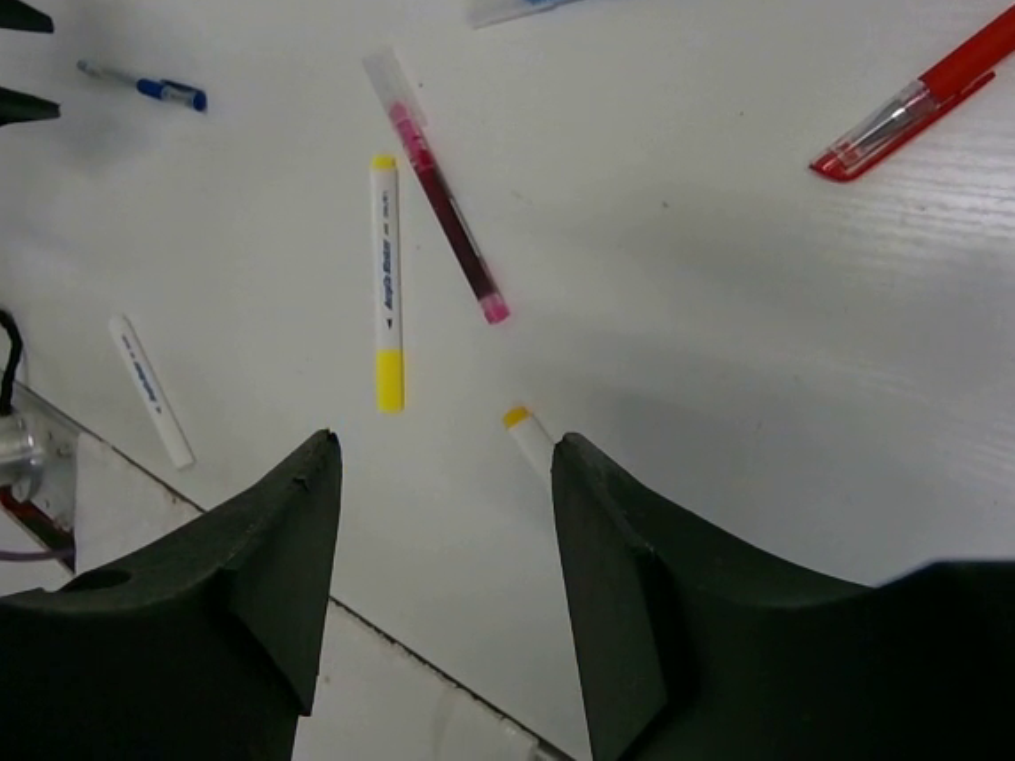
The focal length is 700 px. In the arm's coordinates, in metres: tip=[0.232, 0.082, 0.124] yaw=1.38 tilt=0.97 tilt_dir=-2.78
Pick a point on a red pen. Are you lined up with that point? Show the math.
Red pen: pixel (966, 70)
Going straight down, the gripper lands at: (678, 378)
Error right in the image ~ 0.083 m
Error up in the image ~ 0.096 m
Image right, in the arm's axes = (cos(yaw), sin(yaw)) = (cos(1.38), sin(1.38)) = (0.190, 0.982)
Image up, in the arm's axes = (-sin(yaw), cos(yaw)) = (-0.982, 0.190)
Move = error right * image right + error up * image up = 0.083 * (0.190, 0.982) + 0.096 * (-0.982, 0.190) = (-0.079, 0.100) m
Target = tip + move = (0.232, 0.082) + (-0.079, 0.100) = (0.153, 0.182) m
Length of the move = sqrt((-0.079)**2 + 0.100**2) = 0.127 m
Lined up (within 0.02 m)? 0.127 >= 0.02, so no
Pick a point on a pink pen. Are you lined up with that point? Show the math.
Pink pen: pixel (382, 64)
Going straight down, the gripper lands at: (678, 378)
Error right in the image ~ -0.143 m
Error up in the image ~ 0.140 m
Image right, in the arm's axes = (cos(yaw), sin(yaw)) = (cos(1.38), sin(1.38)) = (0.190, 0.982)
Image up, in the arm's axes = (-sin(yaw), cos(yaw)) = (-0.982, 0.190)
Move = error right * image right + error up * image up = -0.143 * (0.190, 0.982) + 0.140 * (-0.982, 0.190) = (-0.165, -0.114) m
Target = tip + move = (0.232, 0.082) + (-0.165, -0.114) = (0.067, -0.032) m
Length of the move = sqrt((-0.165)**2 + (-0.114)**2) = 0.201 m
Lined up (within 0.02 m)? 0.201 >= 0.02, so no
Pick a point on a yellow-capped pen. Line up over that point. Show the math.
Yellow-capped pen: pixel (385, 183)
Going straight down, the gripper lands at: (678, 378)
Error right in the image ~ -0.138 m
Error up in the image ~ 0.083 m
Image right, in the arm's axes = (cos(yaw), sin(yaw)) = (cos(1.38), sin(1.38)) = (0.190, 0.982)
Image up, in the arm's axes = (-sin(yaw), cos(yaw)) = (-0.982, 0.190)
Move = error right * image right + error up * image up = -0.138 * (0.190, 0.982) + 0.083 * (-0.982, 0.190) = (-0.108, -0.120) m
Target = tip + move = (0.232, 0.082) + (-0.108, -0.120) = (0.124, -0.038) m
Length of the move = sqrt((-0.108)**2 + (-0.120)**2) = 0.161 m
Lined up already (within 0.02 m)? 0.161 >= 0.02, so no
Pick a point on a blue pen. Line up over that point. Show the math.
Blue pen: pixel (165, 91)
Going straight down, the gripper lands at: (678, 378)
Error right in the image ~ -0.315 m
Error up in the image ~ 0.156 m
Image right, in the arm's axes = (cos(yaw), sin(yaw)) = (cos(1.38), sin(1.38)) = (0.190, 0.982)
Image up, in the arm's axes = (-sin(yaw), cos(yaw)) = (-0.982, 0.190)
Move = error right * image right + error up * image up = -0.315 * (0.190, 0.982) + 0.156 * (-0.982, 0.190) = (-0.213, -0.280) m
Target = tip + move = (0.232, 0.082) + (-0.213, -0.280) = (0.019, -0.198) m
Length of the move = sqrt((-0.213)**2 + (-0.280)**2) = 0.352 m
Lined up already (within 0.02 m)? 0.352 >= 0.02, so no
